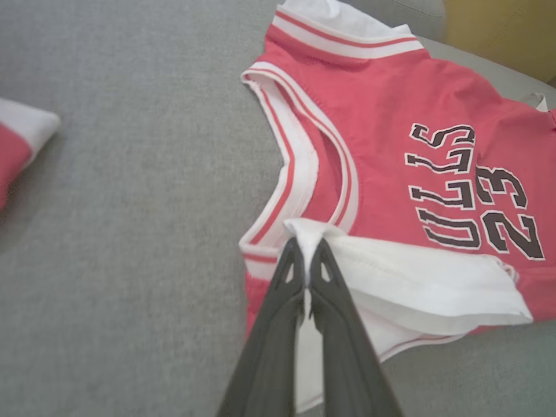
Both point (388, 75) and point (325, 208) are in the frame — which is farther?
point (388, 75)

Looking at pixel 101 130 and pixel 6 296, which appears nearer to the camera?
pixel 6 296

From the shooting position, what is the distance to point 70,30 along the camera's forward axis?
0.196 meters

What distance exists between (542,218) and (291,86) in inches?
10.81

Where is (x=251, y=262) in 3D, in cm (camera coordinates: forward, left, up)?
(14.5, 1.3, -2.7)

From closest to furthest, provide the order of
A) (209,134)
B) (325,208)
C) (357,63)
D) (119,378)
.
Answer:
(119,378) → (325,208) → (209,134) → (357,63)

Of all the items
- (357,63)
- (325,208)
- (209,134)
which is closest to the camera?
(325,208)

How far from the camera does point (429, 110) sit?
25.8cm

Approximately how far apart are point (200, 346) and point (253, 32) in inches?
9.59

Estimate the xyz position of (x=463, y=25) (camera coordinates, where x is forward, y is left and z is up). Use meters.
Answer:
(0.557, -0.387, 0.385)

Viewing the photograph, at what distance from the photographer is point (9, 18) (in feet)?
0.618

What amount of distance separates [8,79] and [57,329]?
0.143 metres

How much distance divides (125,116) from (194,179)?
5.7 centimetres

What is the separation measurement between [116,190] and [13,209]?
0.044 metres

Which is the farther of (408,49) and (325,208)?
(408,49)

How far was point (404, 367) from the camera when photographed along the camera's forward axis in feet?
0.540

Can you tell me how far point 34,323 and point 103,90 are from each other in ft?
0.435

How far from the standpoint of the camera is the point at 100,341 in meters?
0.130

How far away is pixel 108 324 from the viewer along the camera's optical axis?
0.133 meters

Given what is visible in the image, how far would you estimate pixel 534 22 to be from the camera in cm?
47.5

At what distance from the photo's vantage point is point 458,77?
26.6 cm

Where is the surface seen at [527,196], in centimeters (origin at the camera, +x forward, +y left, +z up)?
(25.6, -25.1, 1.3)

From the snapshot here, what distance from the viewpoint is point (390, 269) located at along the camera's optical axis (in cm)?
12.0
